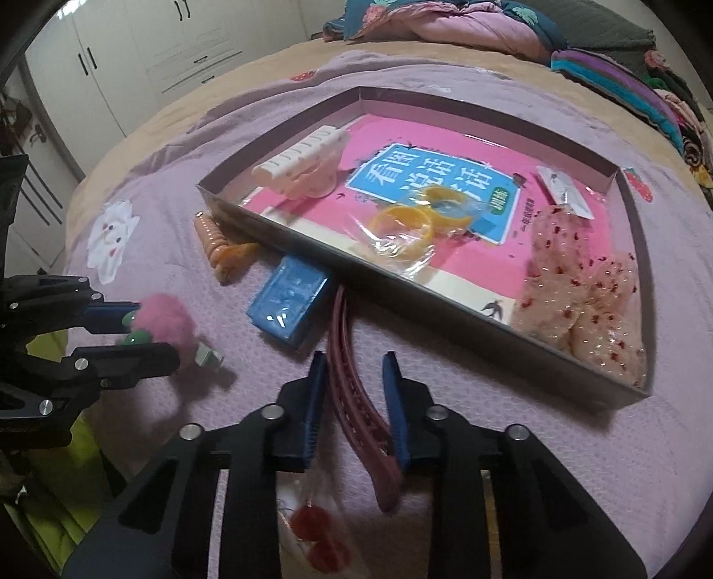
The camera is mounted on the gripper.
So which is further, the spot at pixel 165,147 or the spot at pixel 363,155? Answer: spot at pixel 165,147
Which is the closer of the two, the spot at pixel 520,168 or the spot at pixel 549,424? Answer: spot at pixel 549,424
How far into the scene is the spot at pixel 272,362, counting from the camera? Give it in centimetres. Roughly is fine. Answer: 14
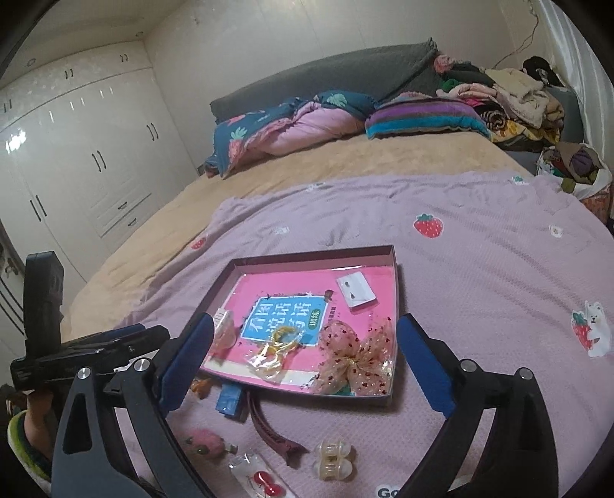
So which is further, the spot at pixel 457,236 or the spot at pixel 202,150? Answer: spot at pixel 202,150
Which is the closer of the two, the spot at pixel 413,67 or the spot at pixel 164,155? Answer: spot at pixel 413,67
How far into the scene is the spot at pixel 474,189, counting from the camera? Give it in centimetres. Roughly is fine. Answer: 44
